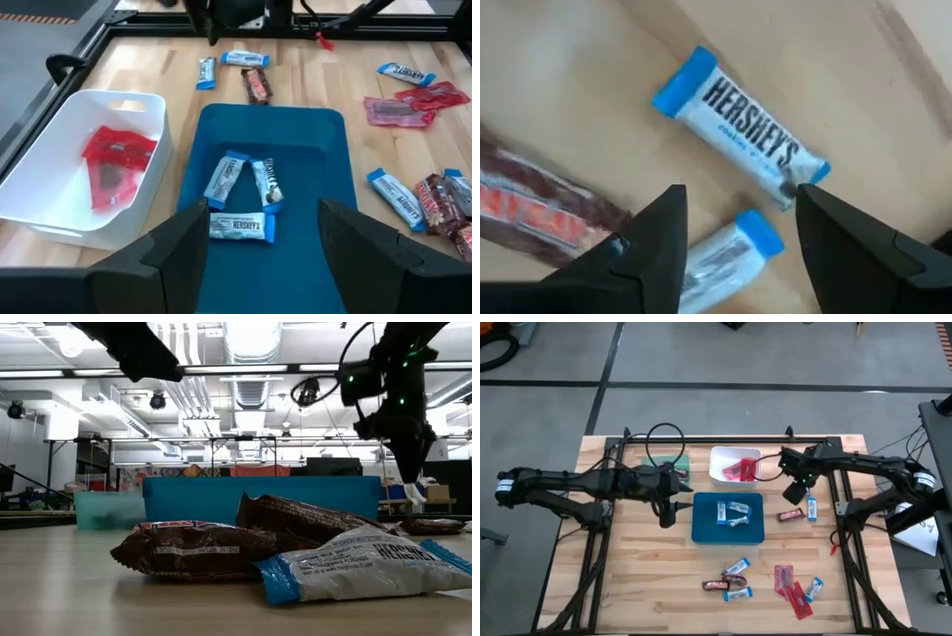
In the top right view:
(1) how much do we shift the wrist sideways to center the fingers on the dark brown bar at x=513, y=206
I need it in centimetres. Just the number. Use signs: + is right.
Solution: -10.1
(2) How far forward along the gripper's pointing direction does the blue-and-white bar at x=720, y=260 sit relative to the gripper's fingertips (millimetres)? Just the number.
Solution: 64
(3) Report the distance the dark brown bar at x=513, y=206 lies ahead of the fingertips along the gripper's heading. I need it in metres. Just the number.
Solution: 0.052
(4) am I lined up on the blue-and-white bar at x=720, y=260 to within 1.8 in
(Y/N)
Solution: N
